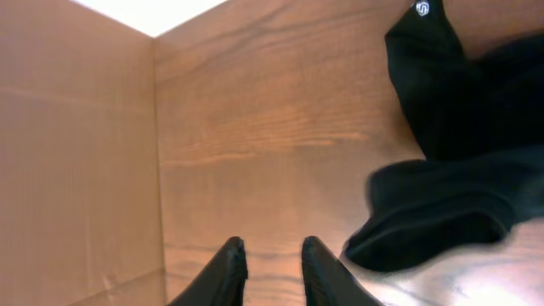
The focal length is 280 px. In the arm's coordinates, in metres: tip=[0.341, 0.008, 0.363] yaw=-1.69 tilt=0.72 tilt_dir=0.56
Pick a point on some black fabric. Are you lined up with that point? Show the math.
Black fabric: pixel (450, 200)
Spot straight below the gripper: (390, 194)
Error right in the picture ~ 0.077 m
Error up in the picture ~ -0.006 m
Picture right, in the arm's axes = (cos(yaw), sin(yaw)) = (cos(-1.69), sin(-1.69)) = (-0.119, -0.993)
Picture up, in the arm's axes = (-sin(yaw), cos(yaw)) = (0.993, -0.119)
Move = error right * picture right + error up * picture up = 0.077 * (-0.119, -0.993) + (-0.006) * (0.993, -0.119) = (-0.015, -0.076) m
New position = tip + move = (0.341, 0.008) + (-0.015, -0.076) = (0.326, -0.068) m
Length of the move = sqrt((-0.015)**2 + (-0.076)**2) = 0.077 m
Lined up (within 0.02 m)? 0.077 >= 0.02, so no
